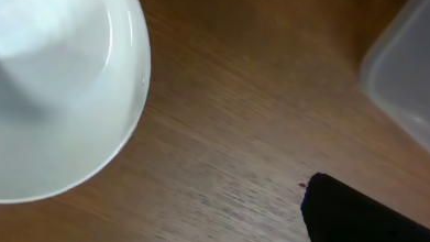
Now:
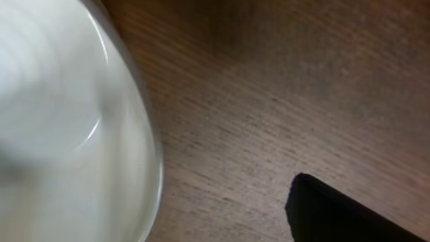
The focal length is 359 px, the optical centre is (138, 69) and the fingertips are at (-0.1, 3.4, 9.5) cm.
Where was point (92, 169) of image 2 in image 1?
[97, 108]
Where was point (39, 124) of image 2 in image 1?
[58, 74]
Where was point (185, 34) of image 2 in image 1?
[165, 9]
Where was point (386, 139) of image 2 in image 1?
[306, 90]
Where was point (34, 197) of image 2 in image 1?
[51, 132]
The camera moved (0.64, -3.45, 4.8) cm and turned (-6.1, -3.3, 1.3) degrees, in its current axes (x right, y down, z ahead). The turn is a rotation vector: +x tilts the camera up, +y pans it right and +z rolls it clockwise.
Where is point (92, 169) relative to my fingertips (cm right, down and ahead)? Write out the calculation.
In image 1: (97, 108)
Lens distortion: small
Without the rotation = (97, 108) rotated by (6.1, 3.3, -1.3) degrees = (118, 70)
Parallax in y = 70 - 169 = -99 px
Pixels from centre = 70 - 69 = 1 px
Depth = (focal length * move down - pixels from centre * move ahead) / parallax = (359 * (-3.45) - 1 * 4.8) / (-99) = (-1238.55 - 4.8) / (-99) = -1243.35 / (-99) = 12.6 cm
Right of the camera = (x - centre x) * depth / focal length = (92 - 138) * 12.6 / 359 = -1.6 cm
Down from the camera = (y - centre y) * depth / focal length = (169 - 69) * 12.6 / 359 = 3.5 cm
Offset = (right, down, depth) - fingertips = (-1.6, 3.5, 12.6) - (-0.1, 3.4, 9.5) = (-1.5, 0.1, 3.1) cm
If I closed now, would that point be between the fingertips? no
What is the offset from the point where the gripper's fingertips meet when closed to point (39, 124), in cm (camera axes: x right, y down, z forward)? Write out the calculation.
In image 1: (58, 74)
Lens distortion: small
Without the rotation = (58, 74) rotated by (6.1, 3.3, -1.3) degrees = (79, 37)
Parallax in y = 37 - 124 = -87 px
Pixels from centre = 37 - 69 = -32 px
Depth = (focal length * move down - pixels from centre * move ahead) / parallax = (359 * (-3.45) - (-32) * 4.8) / (-87) = (-1238.55 - (-153.6)) / (-87) = -1084.95 / (-87) = 12.5 cm
Right of the camera = (x - centre x) * depth / focal length = (39 - 138) * 12.5 / 359 = -3.4 cm
Down from the camera = (y - centre y) * depth / focal length = (124 - 69) * 12.5 / 359 = 1.9 cm
Offset = (right, down, depth) - fingertips = (-3.4, 1.9, 12.5) - (-0.1, 3.4, 9.5) = (-3.3, -1.5, 3.0) cm
If I closed now, would that point be between the fingertips? no
